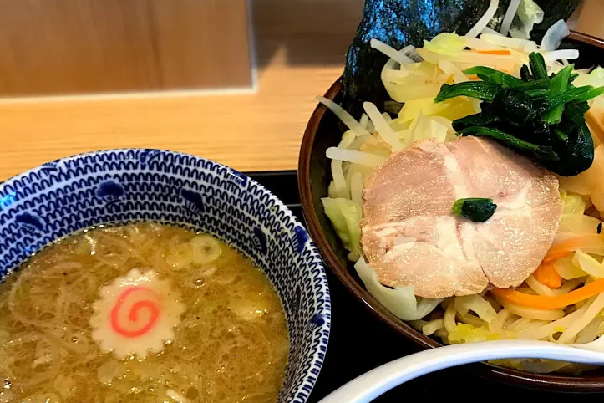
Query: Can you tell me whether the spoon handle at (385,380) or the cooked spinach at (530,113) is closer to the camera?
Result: spoon handle
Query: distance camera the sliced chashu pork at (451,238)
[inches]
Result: 14.0
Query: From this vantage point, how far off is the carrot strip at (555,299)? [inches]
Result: 14.0
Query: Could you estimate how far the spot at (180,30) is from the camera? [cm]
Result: 45.2
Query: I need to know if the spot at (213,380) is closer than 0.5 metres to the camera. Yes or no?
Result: Yes.
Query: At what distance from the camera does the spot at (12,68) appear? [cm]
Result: 45.9
